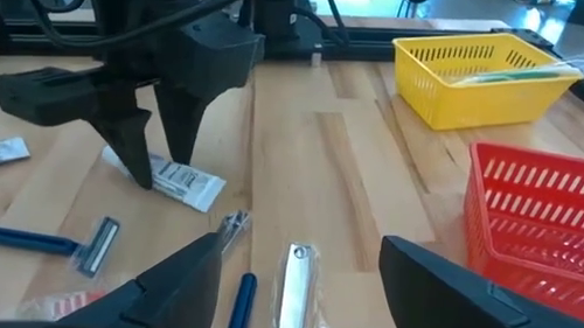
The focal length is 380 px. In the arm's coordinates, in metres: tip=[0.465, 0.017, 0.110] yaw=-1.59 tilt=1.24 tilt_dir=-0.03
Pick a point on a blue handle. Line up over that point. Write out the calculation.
Blue handle: pixel (235, 320)
Going straight down, the gripper lands: below the image
Error right in the image: about -0.028 m
Error up in the image: about 0.041 m
Image right, in the arm's axes = (cos(yaw), sin(yaw)) = (cos(-1.59), sin(-1.59)) = (-0.019, -1.000)
Image up, in the arm's axes = (-sin(yaw), cos(yaw)) = (1.000, -0.019)
Move = error right * image right + error up * image up = -0.028 * (-0.019, -1.000) + 0.041 * (1.000, -0.019) = (0.042, 0.027) m
Target = tip + move = (0.465, 0.017) + (0.042, 0.027) = (0.507, 0.044) m
Length of the move = sqrt(0.042^2 + 0.027^2) = 0.050 m
Lined up before the move (within 0.02 m)? 0.050 >= 0.02, so no
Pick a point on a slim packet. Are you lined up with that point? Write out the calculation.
Slim packet: pixel (293, 304)
Going straight down, the gripper lands: below the image
Error right in the image: about 0.005 m
Error up in the image: about 0.052 m
Image right, in the arm's axes = (cos(yaw), sin(yaw)) = (cos(-1.59), sin(-1.59)) = (-0.019, -1.000)
Image up, in the arm's axes = (-sin(yaw), cos(yaw)) = (1.000, -0.019)
Move = error right * image right + error up * image up = 0.005 * (-0.019, -1.000) + 0.052 * (1.000, -0.019) = (0.052, -0.006) m
Target = tip + move = (0.465, 0.017) + (0.052, -0.006) = (0.517, 0.011) m
Length of the move = sqrt(0.052^2 + (-0.006)^2) = 0.052 m
Lined up (within 0.02 m)? 0.052 >= 0.02, so no
